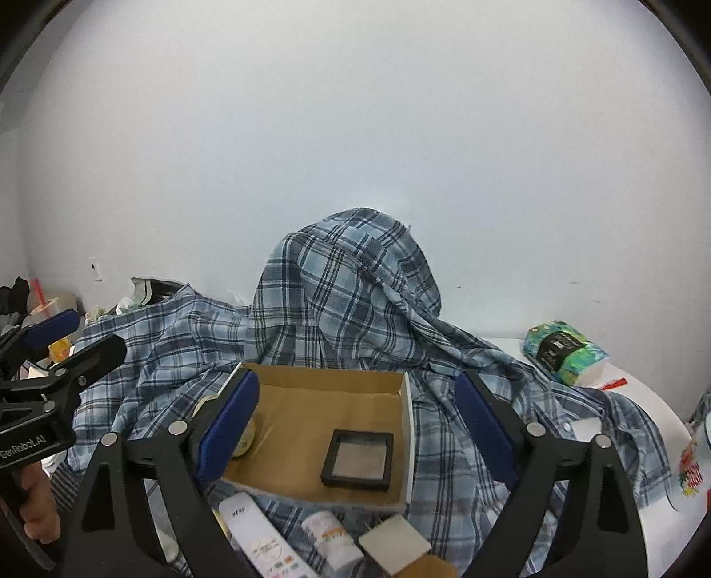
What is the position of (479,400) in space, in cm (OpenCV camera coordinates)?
(4.4, 3.6, 8.4)

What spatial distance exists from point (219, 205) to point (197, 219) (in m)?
0.07

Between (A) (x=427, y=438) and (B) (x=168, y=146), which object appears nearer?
(A) (x=427, y=438)

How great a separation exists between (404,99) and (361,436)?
1.555 feet

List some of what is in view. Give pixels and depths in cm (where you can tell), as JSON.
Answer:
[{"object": "white remote", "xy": [258, 534]}, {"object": "box", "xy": [329, 383], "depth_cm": 36.3}, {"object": "small white bottle", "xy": [331, 540]}, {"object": "black square case", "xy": [358, 458], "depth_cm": 26.3}, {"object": "green tissue pack", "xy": [562, 351], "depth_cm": 32.1}]

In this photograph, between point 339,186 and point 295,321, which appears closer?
point 295,321

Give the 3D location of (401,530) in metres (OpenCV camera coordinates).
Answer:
(0.041, 0.203, 0.171)

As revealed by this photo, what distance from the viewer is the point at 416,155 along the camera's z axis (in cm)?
37.9

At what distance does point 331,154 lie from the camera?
0.40 metres

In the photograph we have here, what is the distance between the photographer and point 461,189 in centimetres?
38.7

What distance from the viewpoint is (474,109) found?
32.4 cm

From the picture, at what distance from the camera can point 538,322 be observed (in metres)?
0.45

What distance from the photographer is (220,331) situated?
41.0 centimetres

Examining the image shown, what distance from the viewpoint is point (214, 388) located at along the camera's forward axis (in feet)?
1.14

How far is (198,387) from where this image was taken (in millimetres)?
345

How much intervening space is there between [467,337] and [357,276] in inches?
6.24

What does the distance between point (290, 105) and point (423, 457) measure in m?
0.55
